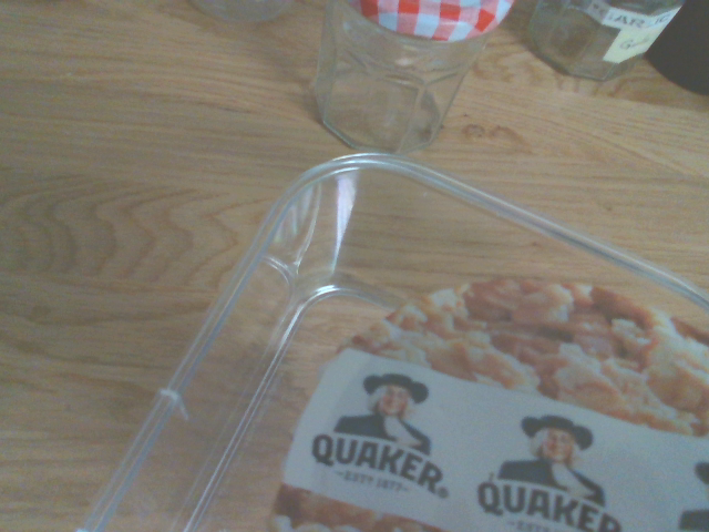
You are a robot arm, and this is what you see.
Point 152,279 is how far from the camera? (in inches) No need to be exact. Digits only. 12
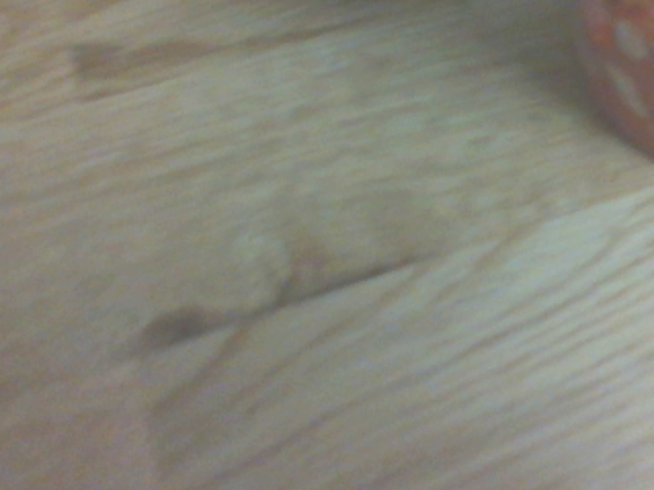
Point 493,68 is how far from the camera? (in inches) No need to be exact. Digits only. 9
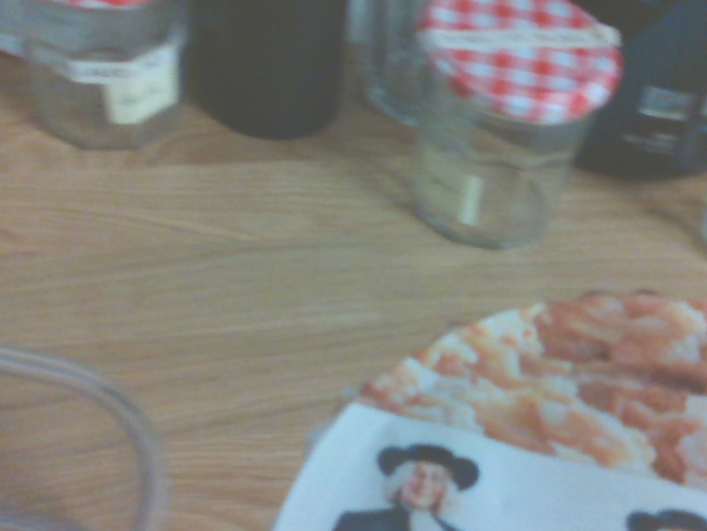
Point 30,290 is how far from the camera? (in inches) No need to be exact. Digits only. 18
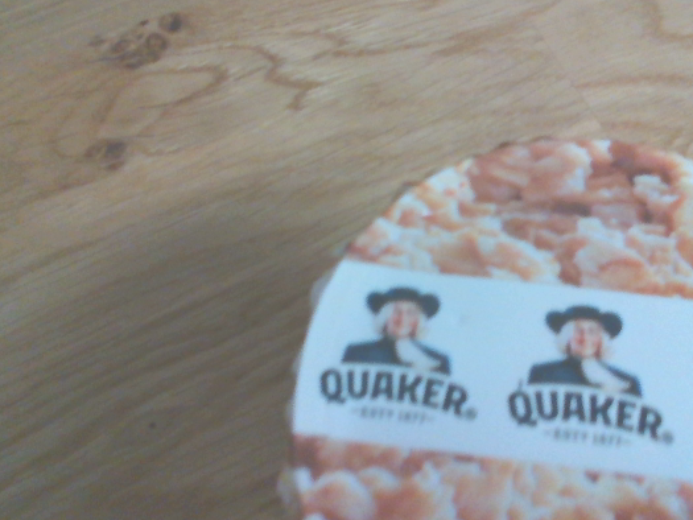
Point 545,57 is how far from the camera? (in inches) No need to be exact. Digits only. 10
